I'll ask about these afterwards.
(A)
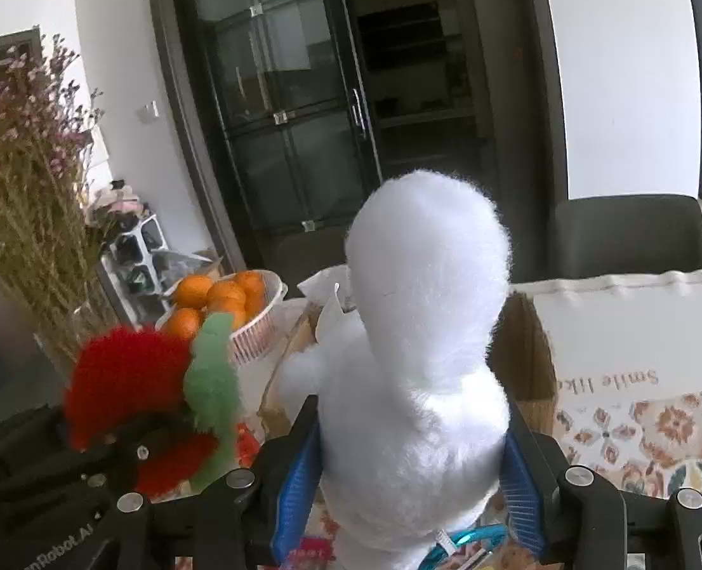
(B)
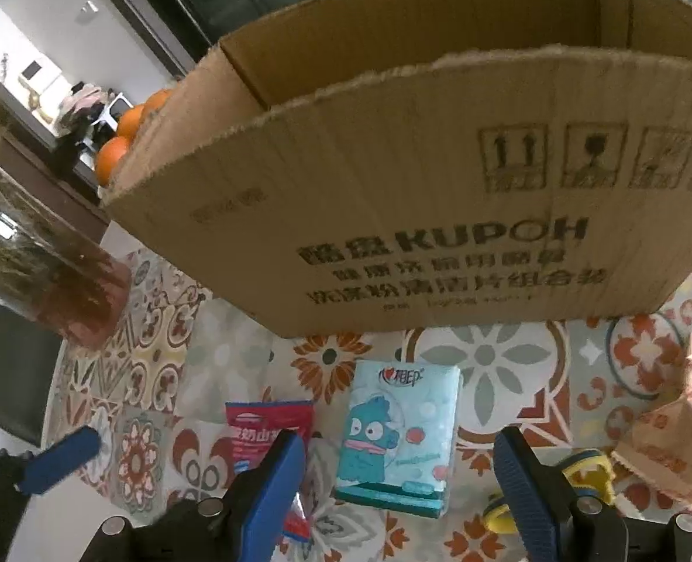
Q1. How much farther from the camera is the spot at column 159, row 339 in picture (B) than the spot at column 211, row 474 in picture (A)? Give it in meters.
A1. 0.157 metres

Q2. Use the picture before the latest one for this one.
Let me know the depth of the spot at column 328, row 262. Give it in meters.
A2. 0.774 metres

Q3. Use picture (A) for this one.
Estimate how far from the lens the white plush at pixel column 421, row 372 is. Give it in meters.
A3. 0.085 metres

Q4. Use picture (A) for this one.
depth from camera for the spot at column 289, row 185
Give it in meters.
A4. 1.708 metres

